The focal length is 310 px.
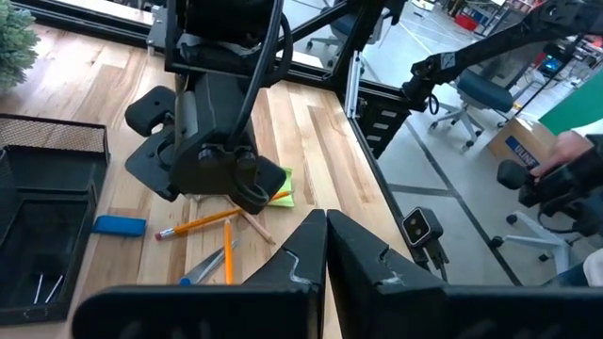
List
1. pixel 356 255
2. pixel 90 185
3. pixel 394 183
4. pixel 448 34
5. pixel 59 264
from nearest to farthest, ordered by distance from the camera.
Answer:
1. pixel 356 255
2. pixel 59 264
3. pixel 90 185
4. pixel 394 183
5. pixel 448 34

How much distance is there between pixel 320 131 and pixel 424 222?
0.843 ft

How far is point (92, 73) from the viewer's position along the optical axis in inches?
19.02

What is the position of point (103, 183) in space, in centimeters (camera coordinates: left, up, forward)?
(23.5, -1.3, 35.5)

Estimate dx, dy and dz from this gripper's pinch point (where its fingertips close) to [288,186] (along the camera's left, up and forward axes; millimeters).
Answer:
(32, -3, 343)

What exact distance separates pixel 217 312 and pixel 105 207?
37.1 cm

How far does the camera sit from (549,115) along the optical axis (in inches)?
95.82

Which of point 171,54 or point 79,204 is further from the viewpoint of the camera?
point 79,204

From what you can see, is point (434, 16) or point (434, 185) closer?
point (434, 185)

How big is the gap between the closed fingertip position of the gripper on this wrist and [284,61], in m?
0.161

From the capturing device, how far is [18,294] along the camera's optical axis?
0.249m

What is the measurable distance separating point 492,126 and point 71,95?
326.9 centimetres

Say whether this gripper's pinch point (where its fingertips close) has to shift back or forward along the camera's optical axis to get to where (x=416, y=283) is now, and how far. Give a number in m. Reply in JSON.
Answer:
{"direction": "back", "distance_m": 0.052}

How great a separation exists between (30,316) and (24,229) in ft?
0.278

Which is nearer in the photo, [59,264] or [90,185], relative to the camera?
[59,264]

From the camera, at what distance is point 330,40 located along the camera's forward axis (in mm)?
2704

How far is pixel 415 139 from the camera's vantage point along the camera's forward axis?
89.76 inches

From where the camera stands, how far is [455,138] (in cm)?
252.7

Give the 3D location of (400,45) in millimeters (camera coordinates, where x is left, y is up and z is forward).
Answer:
(-1063, 1383, 3315)

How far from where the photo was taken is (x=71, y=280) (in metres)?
0.263

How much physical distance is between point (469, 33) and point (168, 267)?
5.748 meters

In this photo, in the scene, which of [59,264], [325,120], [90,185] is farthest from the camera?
[325,120]

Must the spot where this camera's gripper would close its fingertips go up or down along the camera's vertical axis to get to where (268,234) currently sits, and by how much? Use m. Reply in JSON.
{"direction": "down", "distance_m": 0.059}

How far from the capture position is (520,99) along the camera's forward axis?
106.63 inches

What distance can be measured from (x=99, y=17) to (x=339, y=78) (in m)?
0.489

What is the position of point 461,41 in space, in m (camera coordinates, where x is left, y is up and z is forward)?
(-2.333, 1.930, 4.477)

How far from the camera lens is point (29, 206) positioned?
28.3 cm
